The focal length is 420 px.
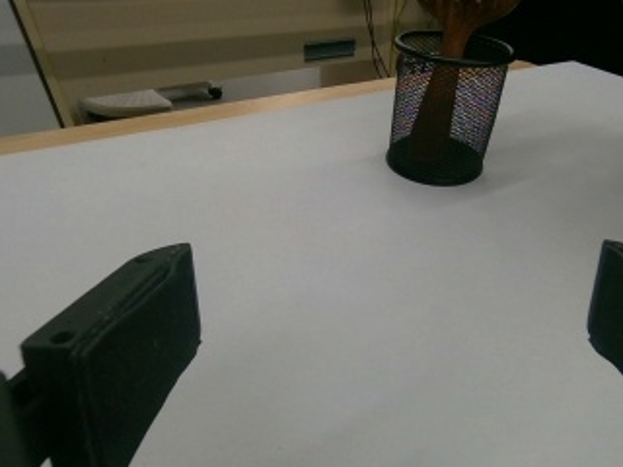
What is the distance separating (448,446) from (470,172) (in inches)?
8.79

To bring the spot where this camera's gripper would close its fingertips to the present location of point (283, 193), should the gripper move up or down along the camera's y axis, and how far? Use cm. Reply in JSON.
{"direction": "up", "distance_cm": 3.8}

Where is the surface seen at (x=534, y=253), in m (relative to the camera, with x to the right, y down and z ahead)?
(0.144, 0.013, 0.260)

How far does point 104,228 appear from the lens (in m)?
0.291

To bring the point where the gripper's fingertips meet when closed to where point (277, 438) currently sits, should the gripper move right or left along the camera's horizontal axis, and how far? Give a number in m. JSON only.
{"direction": "left", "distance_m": 0.033}

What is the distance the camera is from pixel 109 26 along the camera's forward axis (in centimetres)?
125.0

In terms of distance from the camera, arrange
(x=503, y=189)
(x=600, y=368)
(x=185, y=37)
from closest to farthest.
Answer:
(x=600, y=368)
(x=503, y=189)
(x=185, y=37)

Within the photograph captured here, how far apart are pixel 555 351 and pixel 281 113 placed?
13.61 inches

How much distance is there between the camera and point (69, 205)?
31.4 cm

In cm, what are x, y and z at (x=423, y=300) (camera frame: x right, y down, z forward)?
(6.3, 3.7, 23.1)

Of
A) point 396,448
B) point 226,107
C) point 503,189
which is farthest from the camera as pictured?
point 226,107

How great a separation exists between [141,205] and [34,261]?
74 mm

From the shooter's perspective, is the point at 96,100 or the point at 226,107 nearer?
the point at 226,107

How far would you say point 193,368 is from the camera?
20.1cm

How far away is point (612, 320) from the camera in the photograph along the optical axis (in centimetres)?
7.8

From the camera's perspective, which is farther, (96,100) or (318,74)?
(318,74)

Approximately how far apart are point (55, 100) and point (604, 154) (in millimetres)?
1385

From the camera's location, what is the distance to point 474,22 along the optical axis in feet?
1.006

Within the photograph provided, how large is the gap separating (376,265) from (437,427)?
0.340 ft

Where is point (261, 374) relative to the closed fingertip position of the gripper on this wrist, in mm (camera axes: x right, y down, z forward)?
(-42, 58, 85)

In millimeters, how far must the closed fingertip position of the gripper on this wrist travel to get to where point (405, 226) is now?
180

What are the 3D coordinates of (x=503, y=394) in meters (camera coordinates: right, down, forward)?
(0.087, 0.073, 0.184)

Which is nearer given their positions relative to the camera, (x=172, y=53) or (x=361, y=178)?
(x=361, y=178)

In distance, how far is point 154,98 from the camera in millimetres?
1885

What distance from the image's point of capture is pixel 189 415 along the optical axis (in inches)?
7.20

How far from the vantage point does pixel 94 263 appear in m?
0.263

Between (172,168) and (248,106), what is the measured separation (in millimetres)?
186
